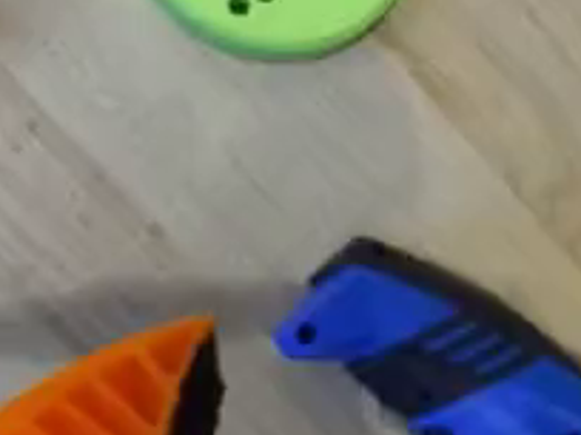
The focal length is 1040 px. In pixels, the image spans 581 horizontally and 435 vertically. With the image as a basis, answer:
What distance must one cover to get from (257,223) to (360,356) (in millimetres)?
59

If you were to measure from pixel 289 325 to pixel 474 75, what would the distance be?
0.360 ft

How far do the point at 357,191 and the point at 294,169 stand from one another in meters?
0.02

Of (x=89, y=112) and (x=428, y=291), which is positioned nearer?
(x=428, y=291)

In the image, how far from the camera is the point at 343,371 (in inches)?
13.03

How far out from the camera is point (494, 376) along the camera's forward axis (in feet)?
0.91

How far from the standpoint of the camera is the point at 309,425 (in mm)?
329

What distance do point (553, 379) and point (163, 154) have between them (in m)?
0.14

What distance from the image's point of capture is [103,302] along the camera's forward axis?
1.050 ft

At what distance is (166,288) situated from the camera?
32.3 centimetres

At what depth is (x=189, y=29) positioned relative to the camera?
0.33 metres

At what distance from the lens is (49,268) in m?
0.32

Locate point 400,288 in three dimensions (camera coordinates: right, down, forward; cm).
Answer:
(3.1, 2.0, 28.8)

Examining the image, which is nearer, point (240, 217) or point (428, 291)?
point (428, 291)

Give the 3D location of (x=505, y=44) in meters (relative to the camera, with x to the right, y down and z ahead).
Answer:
(0.072, -0.058, 0.348)

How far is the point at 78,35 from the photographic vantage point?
324 mm

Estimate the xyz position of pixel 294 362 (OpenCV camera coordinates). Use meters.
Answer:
(0.002, 0.046, 0.329)

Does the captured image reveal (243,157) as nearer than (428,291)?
No

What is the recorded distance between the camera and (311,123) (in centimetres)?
33.5

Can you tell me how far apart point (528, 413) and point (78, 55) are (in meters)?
0.17

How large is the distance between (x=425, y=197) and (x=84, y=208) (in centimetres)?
10.6
